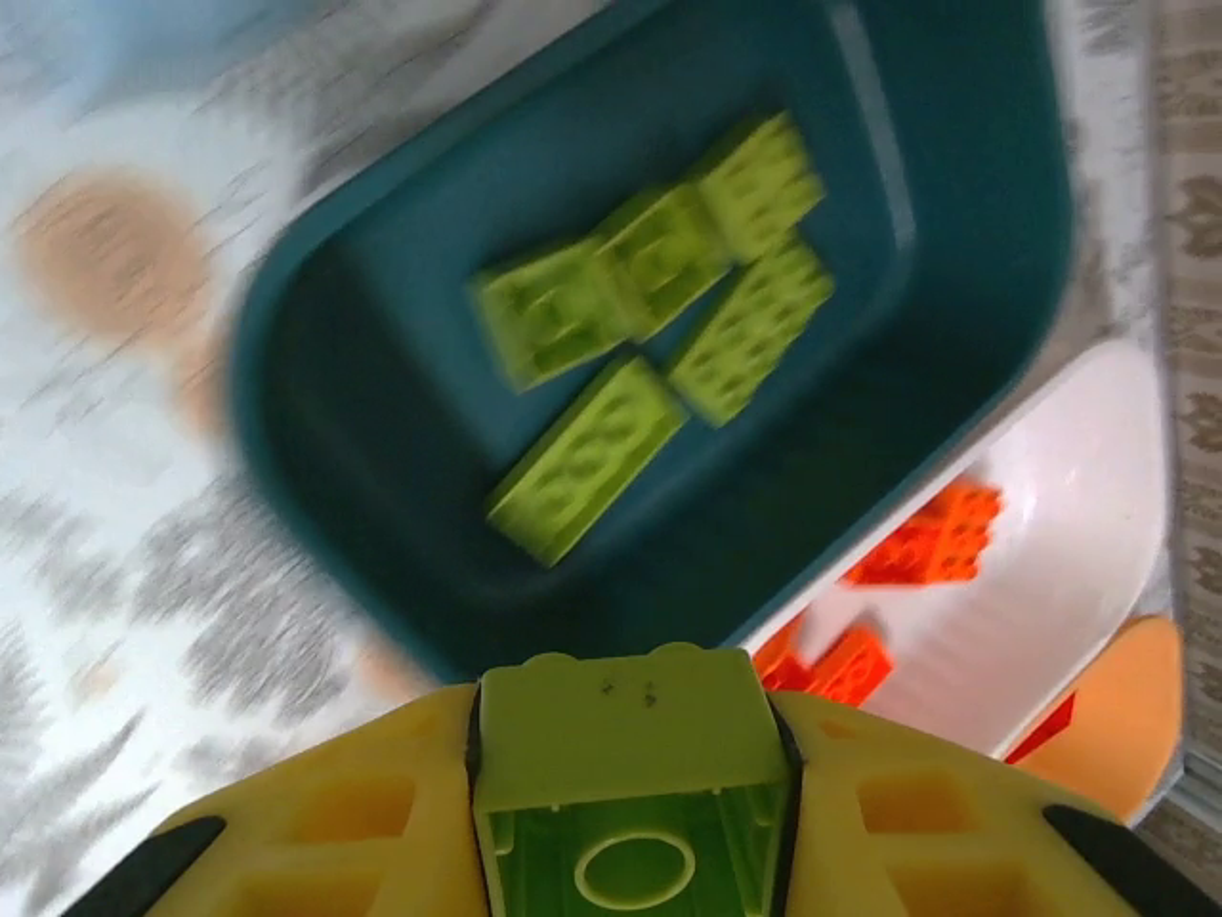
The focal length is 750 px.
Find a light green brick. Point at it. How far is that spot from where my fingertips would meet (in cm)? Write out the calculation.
Where the fingertips would meet: at (631, 732), depth ~ 9.4 cm
Light green brick: at (617, 425), depth ~ 24.3 cm
Forward = object depth - fingertip depth = 24.3 - 9.4 = 14.9 cm
Right of the fingertips ~ -0.2 cm
Down from the fingertips ~ -4.6 cm
Distance = sqrt(forward**2 + right**2 + down**2) = sqrt(14.9**2 + (-0.2)**2 + (-4.6)**2) = 15.6 cm
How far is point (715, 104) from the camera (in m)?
0.234
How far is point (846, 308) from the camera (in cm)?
28.5
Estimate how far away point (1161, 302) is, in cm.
42.0
